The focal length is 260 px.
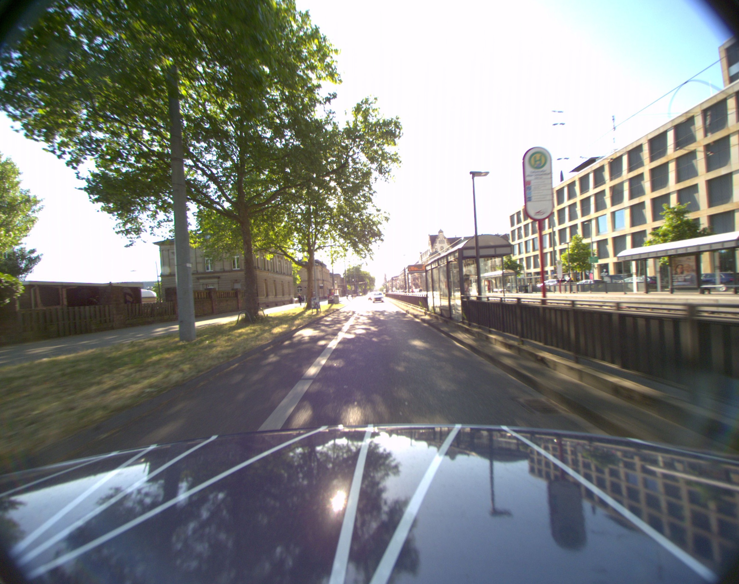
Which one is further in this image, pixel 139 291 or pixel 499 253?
pixel 139 291

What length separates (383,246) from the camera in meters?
25.0

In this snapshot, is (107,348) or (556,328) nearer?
(556,328)

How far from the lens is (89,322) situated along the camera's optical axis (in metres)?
13.9

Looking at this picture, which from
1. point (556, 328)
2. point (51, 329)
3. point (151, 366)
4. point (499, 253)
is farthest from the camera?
point (51, 329)

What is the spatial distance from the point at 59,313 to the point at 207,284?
23.0 meters

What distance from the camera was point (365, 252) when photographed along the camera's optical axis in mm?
32249

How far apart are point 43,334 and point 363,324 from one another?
1465cm

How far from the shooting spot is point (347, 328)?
11988mm

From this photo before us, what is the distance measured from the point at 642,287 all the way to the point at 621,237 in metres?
28.0

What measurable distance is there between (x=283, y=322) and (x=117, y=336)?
7790 millimetres

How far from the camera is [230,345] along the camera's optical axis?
28.2ft

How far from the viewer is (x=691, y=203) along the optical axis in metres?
28.9

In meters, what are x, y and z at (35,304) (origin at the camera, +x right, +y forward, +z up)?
(-16.35, 12.66, -0.46)

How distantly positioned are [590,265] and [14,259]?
58933 mm

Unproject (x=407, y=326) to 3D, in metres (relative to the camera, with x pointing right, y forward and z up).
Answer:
(1.67, 11.82, -1.43)

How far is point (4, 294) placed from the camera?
10668mm

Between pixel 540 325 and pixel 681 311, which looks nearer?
pixel 540 325

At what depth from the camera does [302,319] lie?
15.7 m

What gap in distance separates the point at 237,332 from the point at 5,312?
9.14 metres

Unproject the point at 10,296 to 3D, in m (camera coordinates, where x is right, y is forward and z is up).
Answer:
(-15.03, 10.81, -0.09)

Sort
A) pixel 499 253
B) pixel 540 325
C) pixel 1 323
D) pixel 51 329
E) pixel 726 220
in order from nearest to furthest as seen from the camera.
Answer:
pixel 540 325, pixel 499 253, pixel 1 323, pixel 51 329, pixel 726 220

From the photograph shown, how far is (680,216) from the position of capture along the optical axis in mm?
24983
